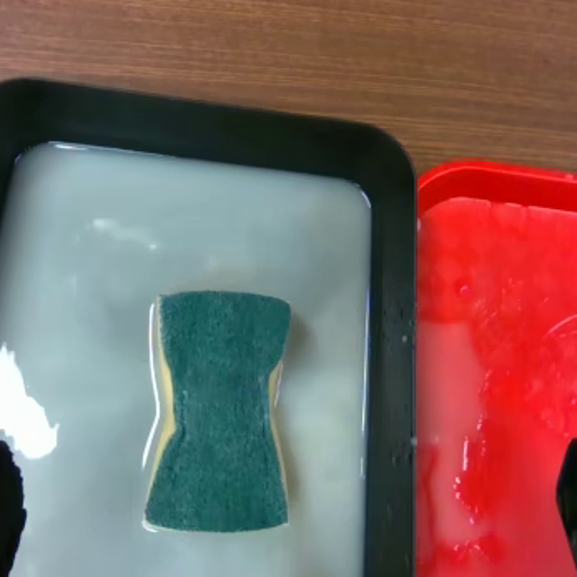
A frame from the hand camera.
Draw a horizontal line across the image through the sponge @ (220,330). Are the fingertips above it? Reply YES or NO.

NO.

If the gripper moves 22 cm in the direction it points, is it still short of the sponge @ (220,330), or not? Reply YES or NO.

NO

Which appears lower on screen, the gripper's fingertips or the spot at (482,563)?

The spot at (482,563) is lower in the shot.

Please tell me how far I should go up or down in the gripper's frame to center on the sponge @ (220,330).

Shift 3.9 cm down.

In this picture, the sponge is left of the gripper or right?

I'd say left.

